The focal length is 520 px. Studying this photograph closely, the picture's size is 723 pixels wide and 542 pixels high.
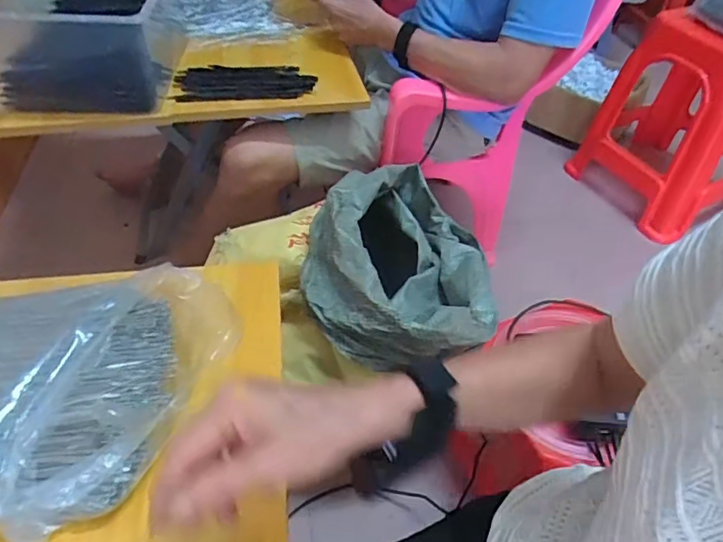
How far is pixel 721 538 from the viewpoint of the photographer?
0.196 m

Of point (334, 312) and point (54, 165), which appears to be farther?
point (54, 165)

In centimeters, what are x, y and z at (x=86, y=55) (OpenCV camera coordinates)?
(-32.8, -25.9, 65.3)

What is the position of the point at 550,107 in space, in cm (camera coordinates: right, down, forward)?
(55.9, -48.4, 151.2)

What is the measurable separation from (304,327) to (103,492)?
0.333m

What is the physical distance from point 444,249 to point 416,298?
0.096 metres

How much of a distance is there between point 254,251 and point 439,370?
45.8cm

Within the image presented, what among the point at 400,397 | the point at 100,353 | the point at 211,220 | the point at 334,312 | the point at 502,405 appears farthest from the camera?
the point at 211,220

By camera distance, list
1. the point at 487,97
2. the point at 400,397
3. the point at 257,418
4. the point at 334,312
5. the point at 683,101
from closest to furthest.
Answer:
1. the point at 257,418
2. the point at 400,397
3. the point at 334,312
4. the point at 487,97
5. the point at 683,101

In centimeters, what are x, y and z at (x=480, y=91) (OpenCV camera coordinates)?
(19.0, -28.6, 82.4)

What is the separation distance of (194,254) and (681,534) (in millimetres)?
1050

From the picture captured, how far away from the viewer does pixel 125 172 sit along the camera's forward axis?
129.6 cm

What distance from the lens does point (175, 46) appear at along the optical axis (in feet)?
2.666

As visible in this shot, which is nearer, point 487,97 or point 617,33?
point 487,97

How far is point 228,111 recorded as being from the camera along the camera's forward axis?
0.751 metres

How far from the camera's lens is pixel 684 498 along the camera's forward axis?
211mm

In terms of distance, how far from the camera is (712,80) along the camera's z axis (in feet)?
3.572

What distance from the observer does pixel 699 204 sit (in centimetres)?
124.1

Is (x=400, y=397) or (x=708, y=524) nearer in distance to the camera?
(x=708, y=524)

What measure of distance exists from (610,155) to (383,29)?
843 mm

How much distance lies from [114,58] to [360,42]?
0.371 m

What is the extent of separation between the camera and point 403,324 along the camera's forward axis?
0.569 metres

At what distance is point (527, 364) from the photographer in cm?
35.3
